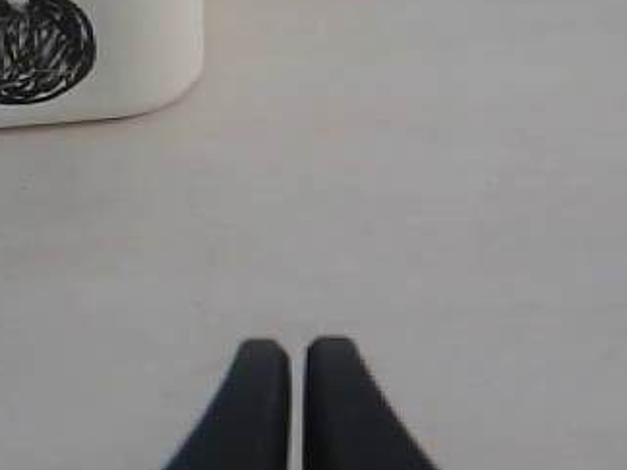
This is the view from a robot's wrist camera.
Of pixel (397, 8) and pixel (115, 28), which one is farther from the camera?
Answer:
pixel (397, 8)
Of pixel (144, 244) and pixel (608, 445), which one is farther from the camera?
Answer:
pixel (144, 244)
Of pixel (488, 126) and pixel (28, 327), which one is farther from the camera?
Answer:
pixel (488, 126)
